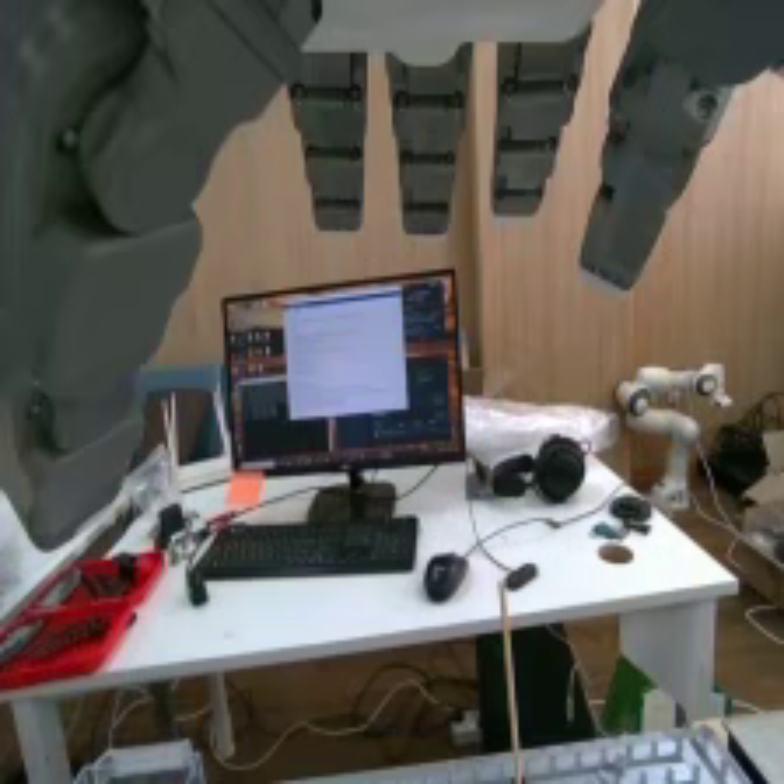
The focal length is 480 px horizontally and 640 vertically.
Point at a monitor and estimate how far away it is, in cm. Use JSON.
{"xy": [351, 379], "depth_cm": 105.4}
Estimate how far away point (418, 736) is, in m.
1.468
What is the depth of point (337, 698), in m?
1.634
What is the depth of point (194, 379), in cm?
245.4
